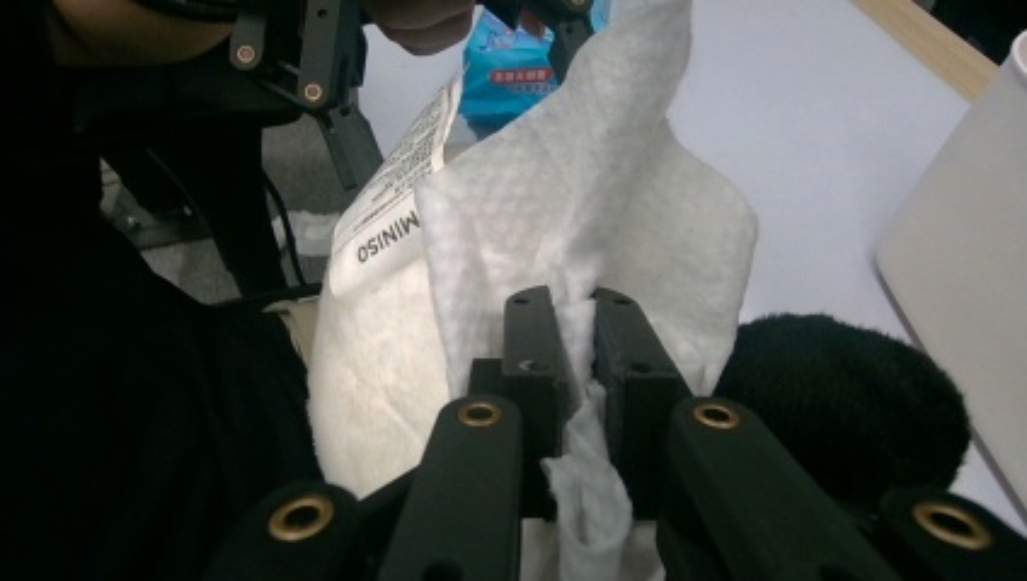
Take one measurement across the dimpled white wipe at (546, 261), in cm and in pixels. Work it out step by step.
Real size ≈ 8.4 cm
Endpoints: (419, 217), (734, 327)
Apparent size = √((734 - 419)² + (327 - 217)²) = 334 px
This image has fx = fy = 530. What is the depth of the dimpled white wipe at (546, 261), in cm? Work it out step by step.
Distance from the camera = focal length × real size / apparent size = 530 × 8.4 / 334 = 13.3 cm
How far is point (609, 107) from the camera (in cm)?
11.0
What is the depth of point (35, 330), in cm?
32.0
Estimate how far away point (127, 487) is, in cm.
32.2
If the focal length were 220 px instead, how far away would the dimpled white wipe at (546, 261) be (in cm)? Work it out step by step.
Distance from the camera = focal length × real size / apparent size = 220 × 8.4 / 334 = 5.5 cm
